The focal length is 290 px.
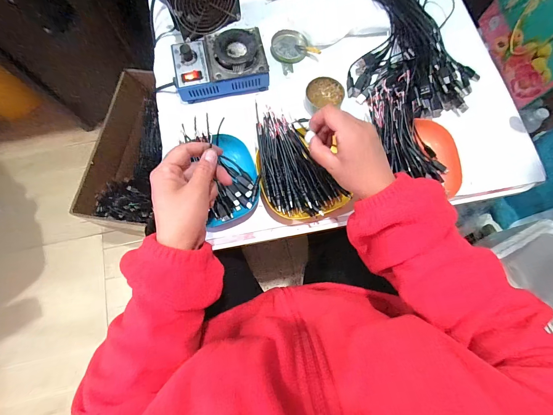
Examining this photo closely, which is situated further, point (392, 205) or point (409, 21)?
point (409, 21)

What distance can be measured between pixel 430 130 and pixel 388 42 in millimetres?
188

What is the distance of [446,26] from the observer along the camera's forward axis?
549 millimetres

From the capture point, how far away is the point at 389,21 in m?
0.513

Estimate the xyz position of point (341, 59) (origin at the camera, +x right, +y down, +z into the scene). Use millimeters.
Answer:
(116, -264, 511)

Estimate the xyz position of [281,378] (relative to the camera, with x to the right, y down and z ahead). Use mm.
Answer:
(4, 140, 234)

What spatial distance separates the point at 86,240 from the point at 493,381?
117.6 cm

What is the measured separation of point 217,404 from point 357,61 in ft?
1.761

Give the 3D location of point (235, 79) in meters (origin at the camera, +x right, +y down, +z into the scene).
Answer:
(-0.067, -0.208, 0.463)

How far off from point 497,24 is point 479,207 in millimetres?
534

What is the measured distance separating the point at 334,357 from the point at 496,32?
1.042 m

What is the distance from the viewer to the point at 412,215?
12.78 inches

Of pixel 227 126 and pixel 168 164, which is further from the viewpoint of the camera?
pixel 227 126

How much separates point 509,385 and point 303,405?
0.507 ft

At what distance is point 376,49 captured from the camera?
1.685ft

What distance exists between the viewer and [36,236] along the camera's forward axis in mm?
1014

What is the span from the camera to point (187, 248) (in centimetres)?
29.1

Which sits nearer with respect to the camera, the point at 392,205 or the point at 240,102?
the point at 392,205

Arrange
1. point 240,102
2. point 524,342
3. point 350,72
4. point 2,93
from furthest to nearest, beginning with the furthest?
1. point 2,93
2. point 350,72
3. point 240,102
4. point 524,342

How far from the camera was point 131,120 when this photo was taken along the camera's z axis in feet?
2.825

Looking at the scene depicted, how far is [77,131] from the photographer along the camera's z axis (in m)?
1.055

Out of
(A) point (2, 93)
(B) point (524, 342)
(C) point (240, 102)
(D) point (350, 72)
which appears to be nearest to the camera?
(B) point (524, 342)

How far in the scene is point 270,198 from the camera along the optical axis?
1.360ft
